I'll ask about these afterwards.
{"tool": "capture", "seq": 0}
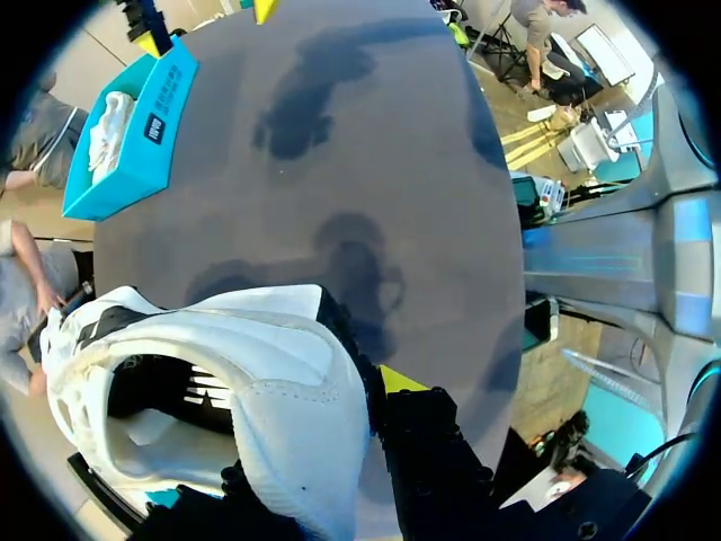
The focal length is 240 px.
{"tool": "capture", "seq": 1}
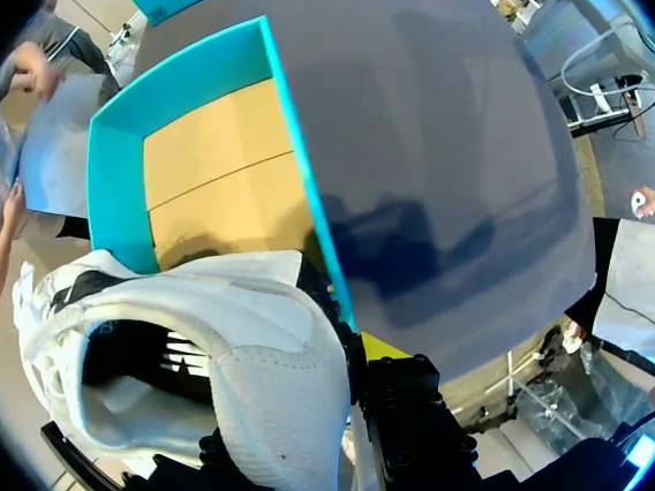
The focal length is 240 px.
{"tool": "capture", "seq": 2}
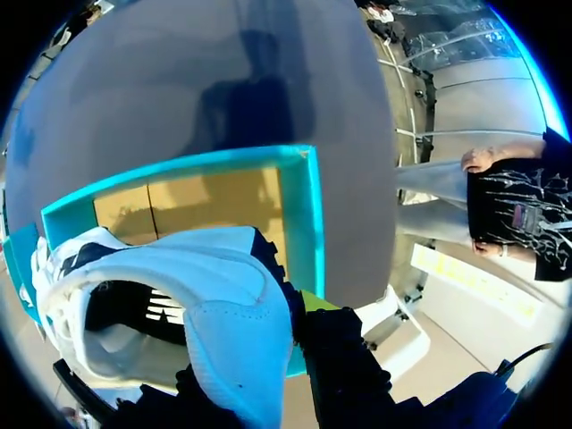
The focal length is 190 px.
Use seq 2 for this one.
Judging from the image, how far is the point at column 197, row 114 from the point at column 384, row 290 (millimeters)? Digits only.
529
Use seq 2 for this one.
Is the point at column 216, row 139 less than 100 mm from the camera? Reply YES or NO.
NO
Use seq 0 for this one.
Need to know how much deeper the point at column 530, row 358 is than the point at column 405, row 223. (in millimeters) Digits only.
819
